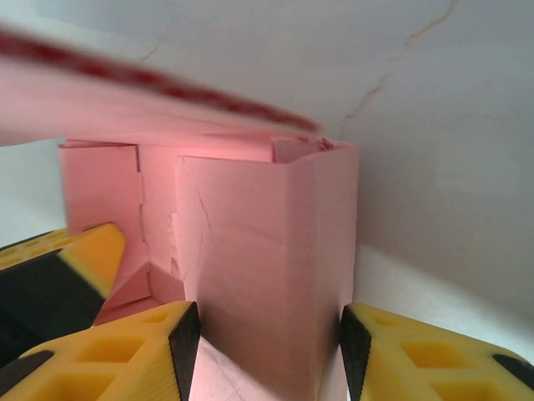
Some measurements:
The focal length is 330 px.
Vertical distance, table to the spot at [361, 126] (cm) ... 0
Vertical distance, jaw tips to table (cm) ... 4
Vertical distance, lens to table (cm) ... 11
